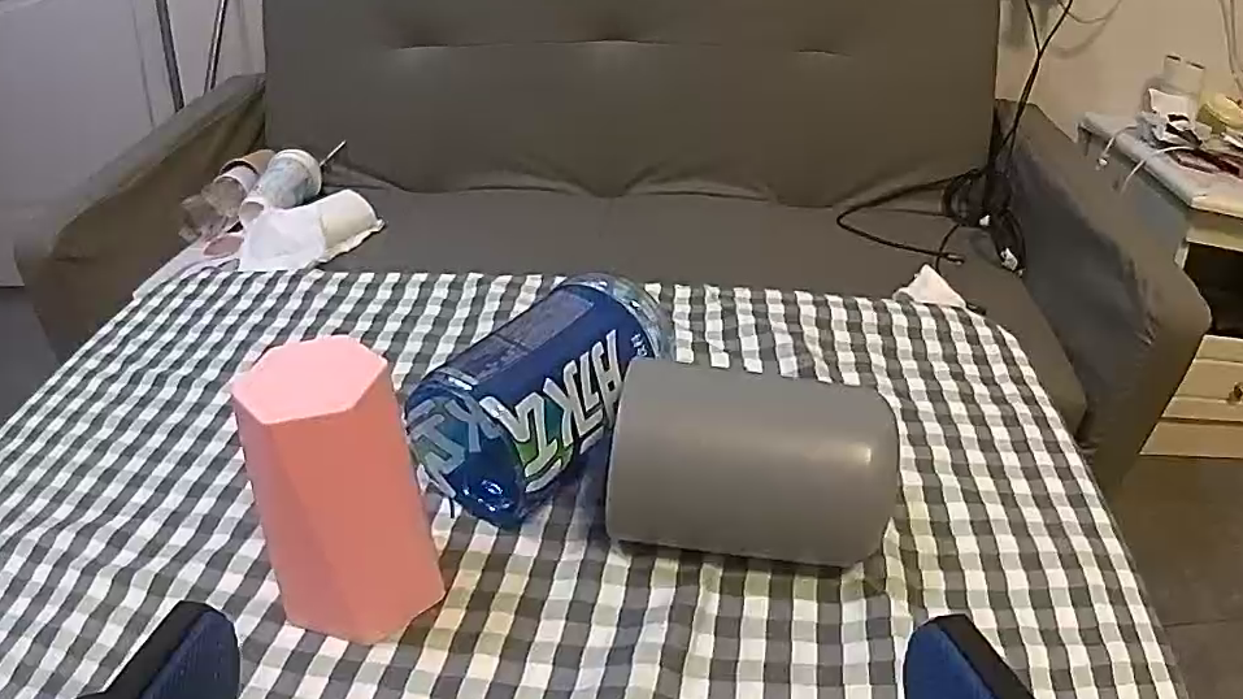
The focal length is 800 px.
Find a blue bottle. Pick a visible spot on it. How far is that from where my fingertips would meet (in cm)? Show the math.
Where the fingertips would meet: at (580, 603), depth ~ 12.9 cm
Blue bottle: at (507, 420), depth ~ 28.7 cm
Forward = object depth - fingertip depth = 28.7 - 12.9 = 15.8 cm
Right of the fingertips ~ -2.5 cm
Down from the fingertips ~ -2.3 cm
Straight-line distance = sqrt(forward**2 + right**2 + down**2) = sqrt(15.8**2 + (-2.5)**2 + (-2.3)**2) = 16.2 cm
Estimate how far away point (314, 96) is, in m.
1.20
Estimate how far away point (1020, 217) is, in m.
0.97
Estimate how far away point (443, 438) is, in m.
0.31
